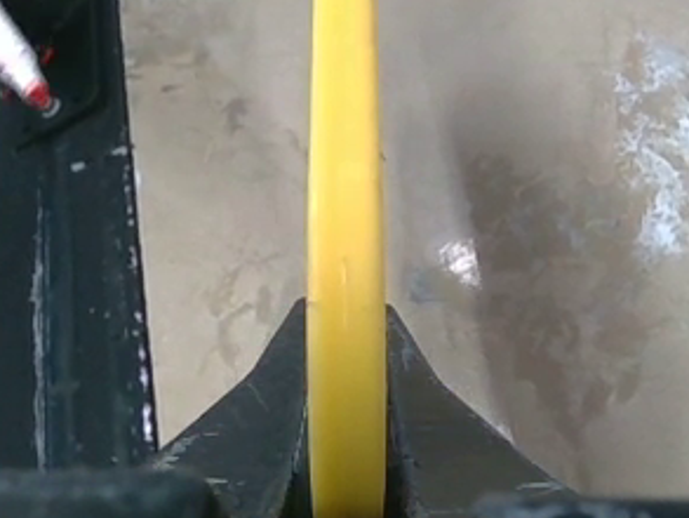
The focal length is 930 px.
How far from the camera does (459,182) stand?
402 millimetres

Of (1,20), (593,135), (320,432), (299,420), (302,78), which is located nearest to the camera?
(320,432)

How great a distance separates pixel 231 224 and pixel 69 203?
0.392ft

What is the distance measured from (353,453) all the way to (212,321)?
370mm

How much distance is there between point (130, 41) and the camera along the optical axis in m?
0.56

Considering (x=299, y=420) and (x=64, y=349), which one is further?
(x=64, y=349)

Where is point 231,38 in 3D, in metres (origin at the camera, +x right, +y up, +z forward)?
(-0.064, 0.124, 0.517)

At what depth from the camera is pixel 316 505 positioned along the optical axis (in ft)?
0.26

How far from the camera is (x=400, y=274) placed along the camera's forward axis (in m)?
0.40

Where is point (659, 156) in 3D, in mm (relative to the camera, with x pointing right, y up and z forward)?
(124, 40, 360)

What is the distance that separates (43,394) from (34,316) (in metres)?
0.05

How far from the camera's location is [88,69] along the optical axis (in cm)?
55.7

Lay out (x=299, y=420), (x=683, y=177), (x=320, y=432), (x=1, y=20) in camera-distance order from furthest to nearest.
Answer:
(x=683, y=177) → (x=1, y=20) → (x=299, y=420) → (x=320, y=432)

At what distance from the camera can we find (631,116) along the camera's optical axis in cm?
37.3

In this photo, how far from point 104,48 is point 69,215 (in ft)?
0.38

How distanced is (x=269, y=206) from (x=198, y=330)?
2.70 inches

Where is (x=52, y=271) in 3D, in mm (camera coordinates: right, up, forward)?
(-158, -7, 505)

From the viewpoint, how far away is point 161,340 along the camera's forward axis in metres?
0.45

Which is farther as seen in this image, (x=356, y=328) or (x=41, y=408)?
(x=41, y=408)

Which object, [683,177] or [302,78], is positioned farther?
[302,78]

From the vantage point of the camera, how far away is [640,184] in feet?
1.18

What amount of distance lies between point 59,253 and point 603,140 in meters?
0.30

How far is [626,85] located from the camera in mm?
380
